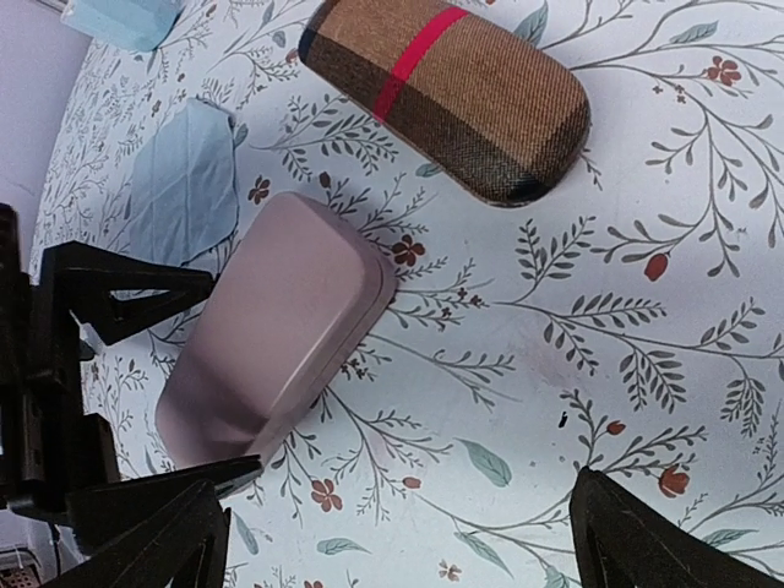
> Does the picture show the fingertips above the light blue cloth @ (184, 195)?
no
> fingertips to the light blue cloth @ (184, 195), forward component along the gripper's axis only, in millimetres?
209
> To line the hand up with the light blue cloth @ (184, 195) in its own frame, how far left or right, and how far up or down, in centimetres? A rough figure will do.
left 15; up 4
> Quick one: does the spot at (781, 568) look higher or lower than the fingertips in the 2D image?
lower
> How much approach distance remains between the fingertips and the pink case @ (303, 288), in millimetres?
87
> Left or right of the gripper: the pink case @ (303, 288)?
left
